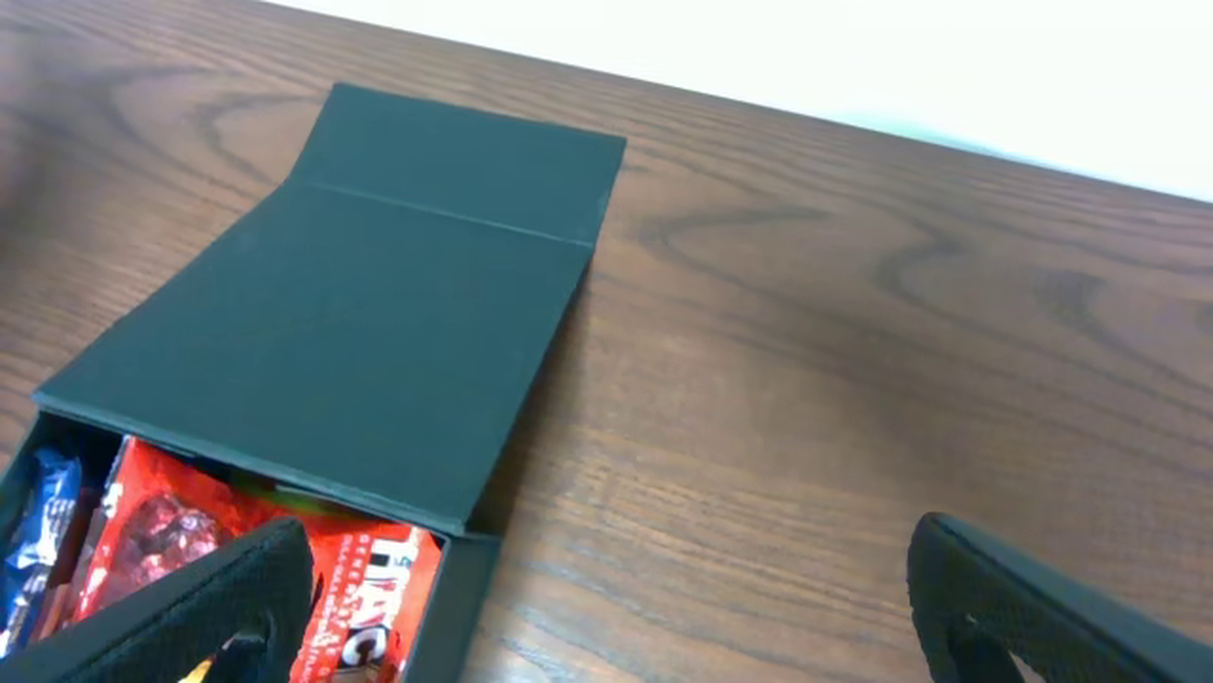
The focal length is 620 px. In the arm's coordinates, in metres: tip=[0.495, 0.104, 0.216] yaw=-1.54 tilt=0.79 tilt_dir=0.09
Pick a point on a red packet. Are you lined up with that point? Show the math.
Red packet: at (351, 577)
Going straight down, the gripper lands at: (630, 568)
Gap right in the picture ≈ -0.113 m
Gap up in the picture ≈ -0.005 m
Picture right, in the arm's axes = (cos(yaw), sin(yaw)) = (cos(-1.54), sin(-1.54)) = (0.031, -1.000)
Picture up, in the arm's axes = (-sin(yaw), cos(yaw)) = (1.000, 0.031)
Move = gap right × picture right + gap up × picture up = -0.113 × (0.031, -1.000) + (-0.005) × (1.000, 0.031) = (-0.009, 0.113) m
Goal = tip + move = (0.495, 0.104) + (-0.009, 0.113) = (0.486, 0.217) m
Distance to move = √((-0.009)² + 0.113²) = 0.113 m
Lined up (within 0.02 m)? 0.113 ≥ 0.02, so no
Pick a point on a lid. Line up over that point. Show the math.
Lid: at (408, 285)
Going straight down, the gripper lands at: (630, 568)
Gap right in the picture ≈ -0.118 m
Gap up in the picture ≈ 0.143 m
Picture right, in the arm's axes = (cos(yaw), sin(yaw)) = (cos(-1.54), sin(-1.54)) = (0.031, -1.000)
Picture up, in the arm's axes = (-sin(yaw), cos(yaw)) = (1.000, 0.031)
Move = gap right × picture right + gap up × picture up = -0.118 × (0.031, -1.000) + 0.143 × (1.000, 0.031) = (0.139, 0.122) m
Goal = tip + move = (0.495, 0.104) + (0.139, 0.122) = (0.634, 0.226) m
Distance to move = √(0.139² + 0.122²) = 0.185 m
Lined up before moving (within 0.02 m)? 0.185 ≥ 0.02, so no
